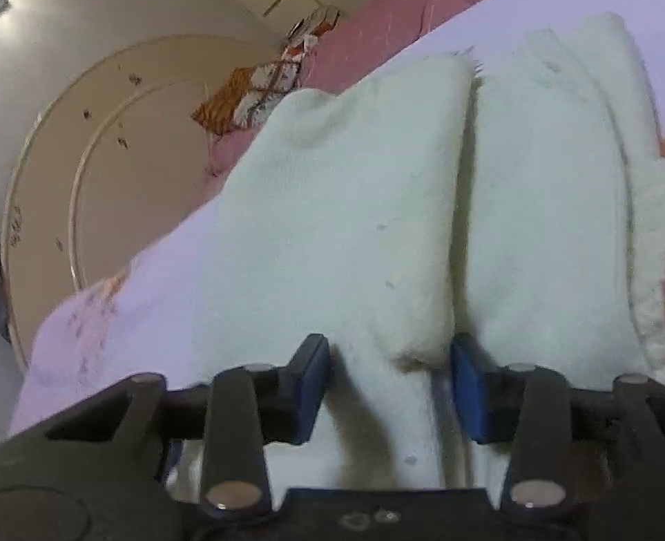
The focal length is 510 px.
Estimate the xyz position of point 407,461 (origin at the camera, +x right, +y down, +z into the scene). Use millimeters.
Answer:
(18, 49, 124)

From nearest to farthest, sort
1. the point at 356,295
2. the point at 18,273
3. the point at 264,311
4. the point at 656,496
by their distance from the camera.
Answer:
1. the point at 656,496
2. the point at 356,295
3. the point at 264,311
4. the point at 18,273

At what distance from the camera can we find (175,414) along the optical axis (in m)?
0.089

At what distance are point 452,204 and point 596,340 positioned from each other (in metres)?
0.061

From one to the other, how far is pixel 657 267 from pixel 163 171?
173.0cm

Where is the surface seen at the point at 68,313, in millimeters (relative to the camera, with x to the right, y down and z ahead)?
(-425, 74, 744)

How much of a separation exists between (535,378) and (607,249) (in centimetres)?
5.5

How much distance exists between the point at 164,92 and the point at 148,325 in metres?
1.564

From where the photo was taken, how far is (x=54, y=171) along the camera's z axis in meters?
1.401

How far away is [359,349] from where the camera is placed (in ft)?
0.466

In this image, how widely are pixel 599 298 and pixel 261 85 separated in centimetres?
185.5

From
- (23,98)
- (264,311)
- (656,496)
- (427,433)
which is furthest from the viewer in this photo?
(23,98)

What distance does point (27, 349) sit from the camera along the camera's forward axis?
1.189 metres

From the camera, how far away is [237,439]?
7.5cm

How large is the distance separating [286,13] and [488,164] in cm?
253.9

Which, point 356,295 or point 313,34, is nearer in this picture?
point 356,295

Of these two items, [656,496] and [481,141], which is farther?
[481,141]

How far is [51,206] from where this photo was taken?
1362mm

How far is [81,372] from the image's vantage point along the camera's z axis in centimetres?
58.8

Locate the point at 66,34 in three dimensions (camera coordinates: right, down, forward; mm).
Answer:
(-1037, -854, 1610)

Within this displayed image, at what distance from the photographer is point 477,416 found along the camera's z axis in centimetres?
9.7

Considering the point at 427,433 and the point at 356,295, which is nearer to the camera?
the point at 427,433

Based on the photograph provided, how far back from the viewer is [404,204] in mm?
159
